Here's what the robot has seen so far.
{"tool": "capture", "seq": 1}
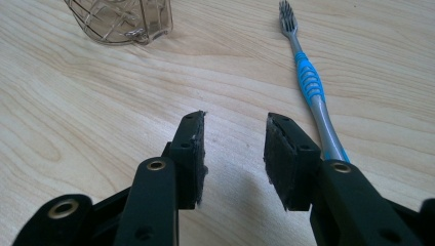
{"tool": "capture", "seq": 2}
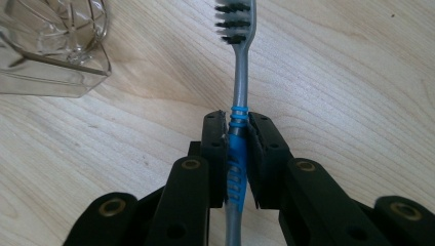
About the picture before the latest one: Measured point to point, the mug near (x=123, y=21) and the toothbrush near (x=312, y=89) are 0.142 metres apart.
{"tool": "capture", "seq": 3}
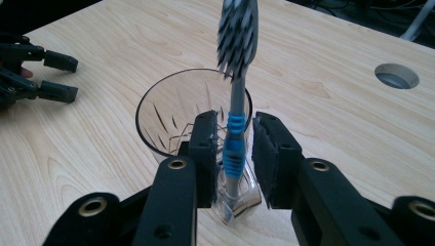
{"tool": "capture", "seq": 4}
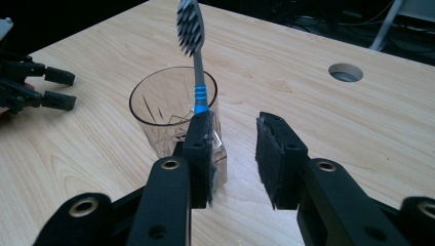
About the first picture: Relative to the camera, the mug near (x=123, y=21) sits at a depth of 0.162 metres.
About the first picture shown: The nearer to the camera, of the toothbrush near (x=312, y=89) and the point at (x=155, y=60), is the toothbrush near (x=312, y=89).
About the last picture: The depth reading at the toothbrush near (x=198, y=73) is 0.146 metres.
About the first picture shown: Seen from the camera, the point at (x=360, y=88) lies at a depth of 0.160 metres.
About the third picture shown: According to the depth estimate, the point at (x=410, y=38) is 1.257 metres from the camera.
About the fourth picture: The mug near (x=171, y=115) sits 0.258 metres from the camera.
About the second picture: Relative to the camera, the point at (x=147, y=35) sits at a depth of 0.145 metres.
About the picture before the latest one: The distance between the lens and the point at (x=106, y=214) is 0.056 metres.
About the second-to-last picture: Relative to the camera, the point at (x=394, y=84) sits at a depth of 0.290 metres.
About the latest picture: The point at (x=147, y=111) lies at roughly 0.225 metres from the camera.
